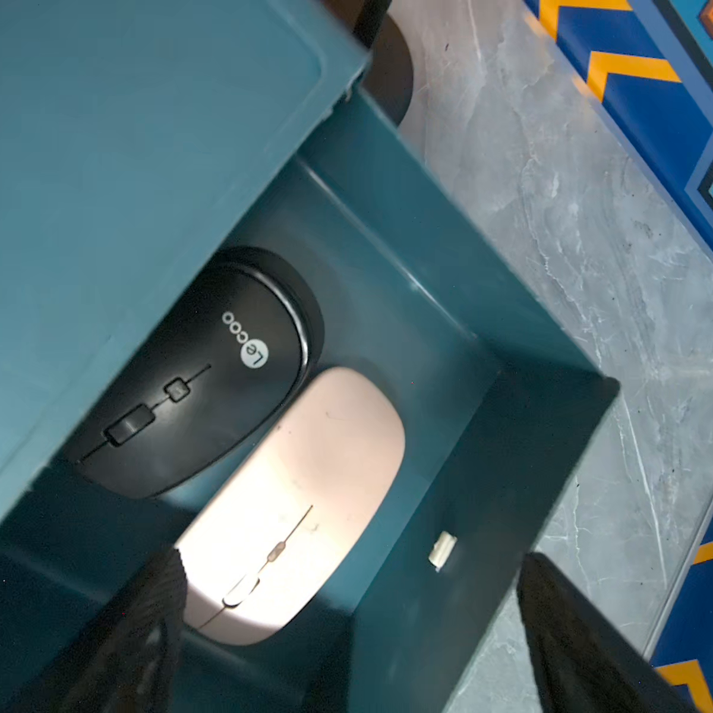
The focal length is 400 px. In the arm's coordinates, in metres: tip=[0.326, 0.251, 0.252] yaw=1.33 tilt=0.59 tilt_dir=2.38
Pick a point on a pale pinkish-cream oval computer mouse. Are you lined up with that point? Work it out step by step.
Pale pinkish-cream oval computer mouse: at (289, 513)
Spot straight below the gripper: (318, 489)
Gap right in the image: about -0.011 m
Gap up in the image: about -0.008 m
Image right, in the arm's axes = (cos(yaw), sin(yaw)) = (cos(1.33), sin(1.33)) = (0.238, 0.971)
Image up, in the arm's axes = (-sin(yaw), cos(yaw)) = (-0.971, 0.238)
Move = gap right * image right + gap up * image up = -0.011 * (0.238, 0.971) + (-0.008) * (-0.971, 0.238) = (0.005, -0.013) m
New position = tip + move = (0.326, 0.251) + (0.005, -0.013) = (0.331, 0.238) m
Distance to move = sqrt(0.005^2 + (-0.013)^2) = 0.014 m
Lined up (within 0.02 m)? 0.014 < 0.02, so yes
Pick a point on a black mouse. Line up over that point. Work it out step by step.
Black mouse: at (218, 369)
Spot straight below the gripper: (318, 489)
Gap right in the image: about -0.038 m
Gap up in the image: about 0.044 m
Image right, in the arm's axes = (cos(yaw), sin(yaw)) = (cos(1.33), sin(1.33)) = (0.238, 0.971)
Image up, in the arm's axes = (-sin(yaw), cos(yaw)) = (-0.971, 0.238)
Move = gap right * image right + gap up * image up = -0.038 * (0.238, 0.971) + 0.044 * (-0.971, 0.238) = (-0.052, -0.026) m
New position = tip + move = (0.326, 0.251) + (-0.052, -0.026) = (0.274, 0.225) m
Distance to move = sqrt((-0.052)^2 + (-0.026)^2) = 0.058 m
Lined up to begin with (within 0.02 m)? 0.058 >= 0.02, so no
